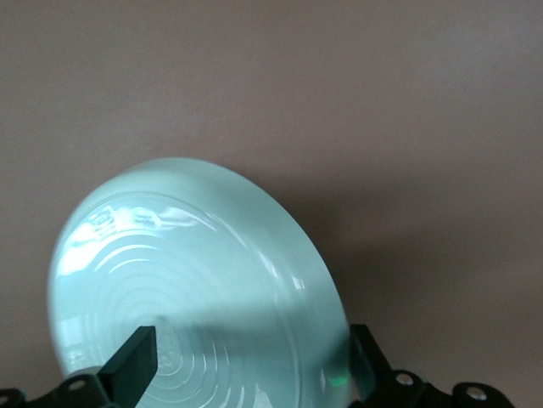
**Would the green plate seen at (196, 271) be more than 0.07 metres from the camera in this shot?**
yes

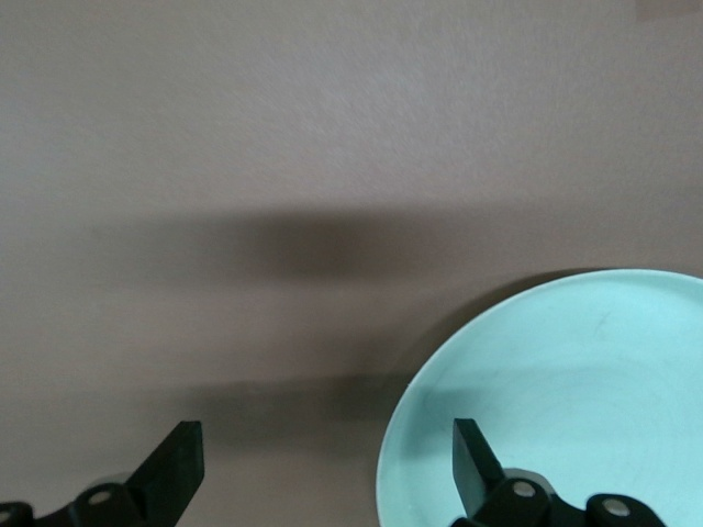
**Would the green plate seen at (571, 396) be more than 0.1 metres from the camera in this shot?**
yes

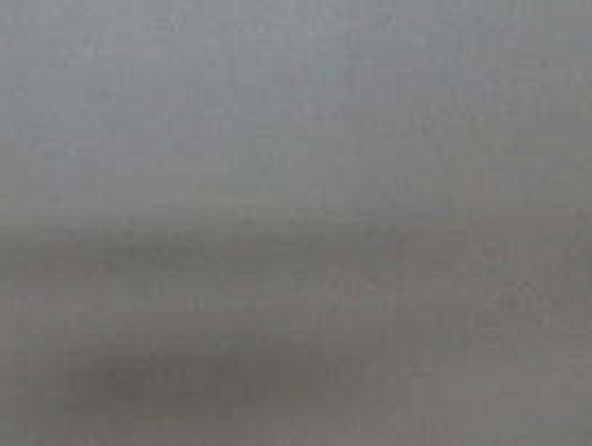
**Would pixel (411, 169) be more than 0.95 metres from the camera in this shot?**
no

